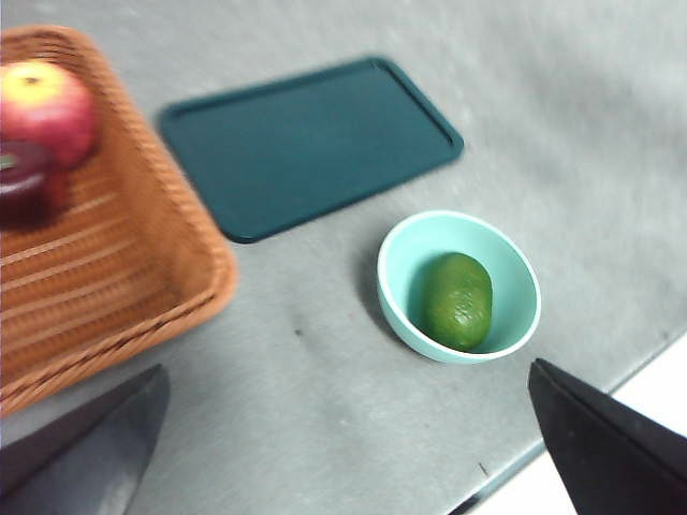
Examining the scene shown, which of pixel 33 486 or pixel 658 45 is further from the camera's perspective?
pixel 658 45

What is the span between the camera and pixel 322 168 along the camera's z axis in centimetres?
44.6

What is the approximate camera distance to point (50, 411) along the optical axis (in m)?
0.301

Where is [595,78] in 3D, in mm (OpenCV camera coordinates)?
(307, -227, 619)

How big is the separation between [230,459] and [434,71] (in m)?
0.461

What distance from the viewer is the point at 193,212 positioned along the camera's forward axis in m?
0.321

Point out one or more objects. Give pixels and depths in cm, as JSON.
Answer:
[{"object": "bowl", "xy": [513, 322], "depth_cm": 35.5}]

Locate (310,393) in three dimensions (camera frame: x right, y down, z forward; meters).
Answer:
(-0.028, 0.094, 0.338)

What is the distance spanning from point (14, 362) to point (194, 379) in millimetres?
108

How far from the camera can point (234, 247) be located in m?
0.389

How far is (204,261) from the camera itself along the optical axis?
0.314 m

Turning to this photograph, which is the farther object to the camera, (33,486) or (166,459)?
(166,459)

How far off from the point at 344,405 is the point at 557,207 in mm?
297

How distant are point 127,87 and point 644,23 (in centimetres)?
72.4

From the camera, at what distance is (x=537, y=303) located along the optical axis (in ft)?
1.148

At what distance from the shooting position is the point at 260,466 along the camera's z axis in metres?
0.308

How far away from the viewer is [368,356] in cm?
36.1

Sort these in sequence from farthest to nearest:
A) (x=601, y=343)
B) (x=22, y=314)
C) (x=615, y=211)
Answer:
1. (x=615, y=211)
2. (x=601, y=343)
3. (x=22, y=314)
